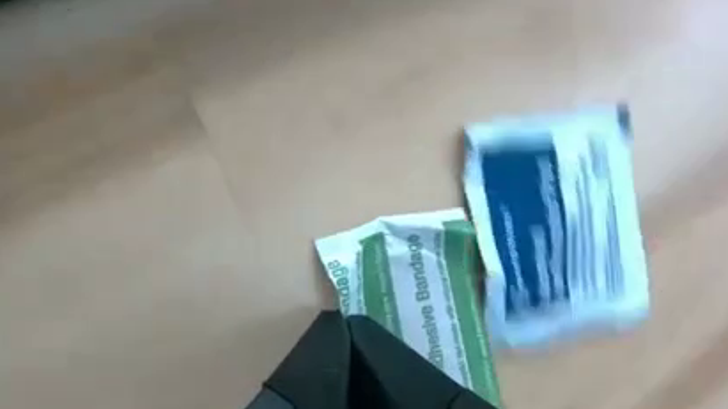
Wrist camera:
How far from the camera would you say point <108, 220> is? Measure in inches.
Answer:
about 3.6 in
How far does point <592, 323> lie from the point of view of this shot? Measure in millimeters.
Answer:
about 137 mm
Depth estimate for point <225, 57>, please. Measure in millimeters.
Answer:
about 104 mm
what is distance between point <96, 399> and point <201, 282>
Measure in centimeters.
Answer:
about 2.6 cm
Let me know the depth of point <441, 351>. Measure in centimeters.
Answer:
about 11.6 cm
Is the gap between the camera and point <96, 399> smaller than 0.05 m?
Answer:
no
